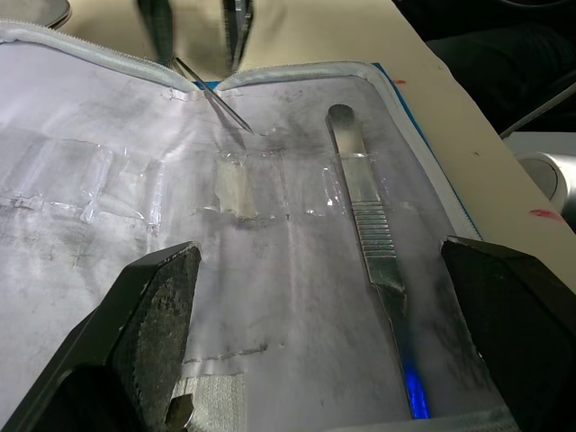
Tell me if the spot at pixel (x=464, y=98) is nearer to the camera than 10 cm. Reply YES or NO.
NO
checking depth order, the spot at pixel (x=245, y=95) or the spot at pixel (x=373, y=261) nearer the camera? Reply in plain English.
Of the spot at pixel (x=245, y=95) and the spot at pixel (x=373, y=261), nearest the camera position is the spot at pixel (x=373, y=261).
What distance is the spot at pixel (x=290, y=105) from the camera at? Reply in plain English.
The estimated depth of the spot at pixel (x=290, y=105) from the camera is 16 cm.
